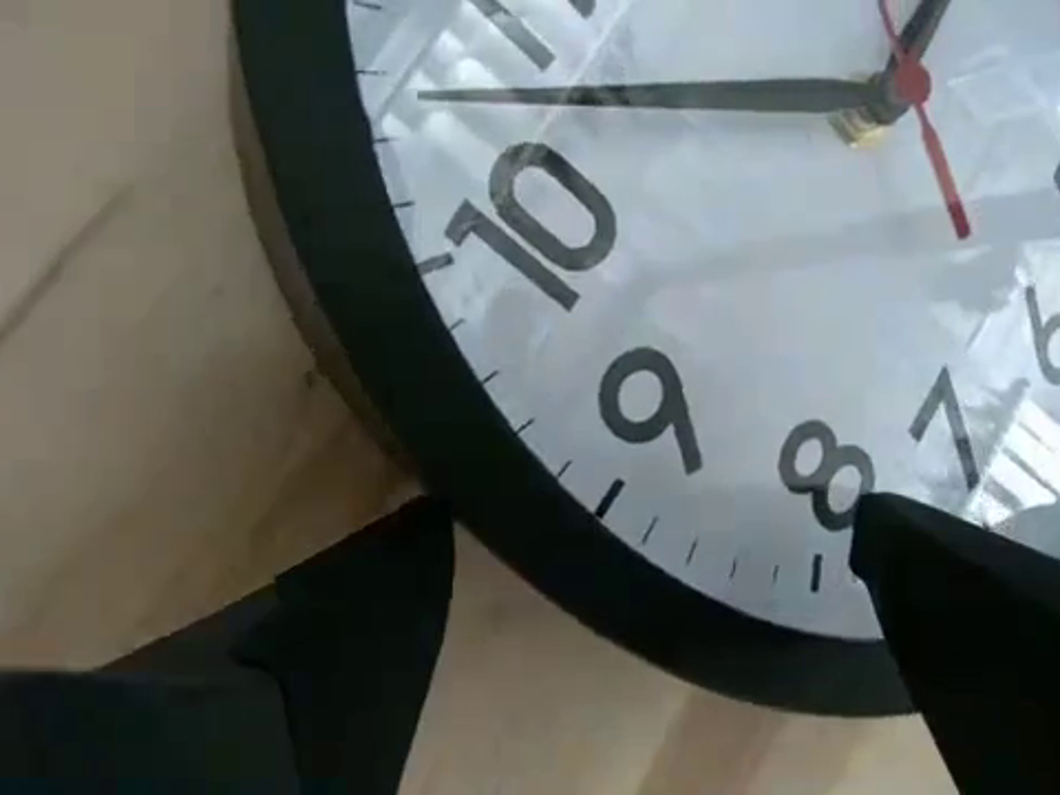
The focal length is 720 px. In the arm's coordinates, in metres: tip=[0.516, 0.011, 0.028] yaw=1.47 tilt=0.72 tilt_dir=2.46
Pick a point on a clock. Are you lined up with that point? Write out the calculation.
Clock: at (738, 263)
Spot straight below the gripper: (645, 531)
Error right in the picture ≈ 0.016 m
Error up in the picture ≈ 0.047 m
Picture right, in the arm's axes = (cos(yaw), sin(yaw)) = (cos(1.47), sin(1.47)) = (0.101, 0.995)
Picture up, in the arm's axes = (-sin(yaw), cos(yaw)) = (-0.995, 0.101)
Move = error right × picture right + error up × picture up = 0.016 × (0.101, 0.995) + 0.047 × (-0.995, 0.101) = (-0.045, 0.021) m
Target = tip + move = (0.516, 0.011) + (-0.045, 0.021) = (0.471, 0.032) m
Length of the move = √((-0.045)² + 0.021²) = 0.050 m
Lined up (within 0.02 m)? 0.050 ≥ 0.02, so no
